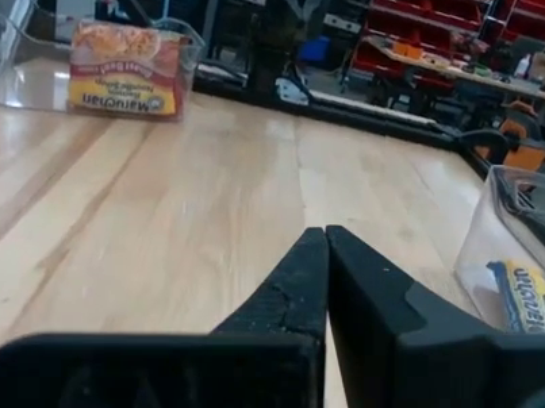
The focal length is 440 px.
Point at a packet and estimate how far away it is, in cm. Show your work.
Location: (129, 79)
Edge pixels: (71, 63), (188, 78)
Size in the image = sqrt((188 - 71)**2 + (78 - 63)**2) = 118 px
Real size ~ 13.2 cm
Distance = focal length * real size / size in the image = 440 * 13.2 / 118 = 49.2 cm
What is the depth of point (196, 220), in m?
0.39
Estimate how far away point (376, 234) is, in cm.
44.5
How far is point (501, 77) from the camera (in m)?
3.06
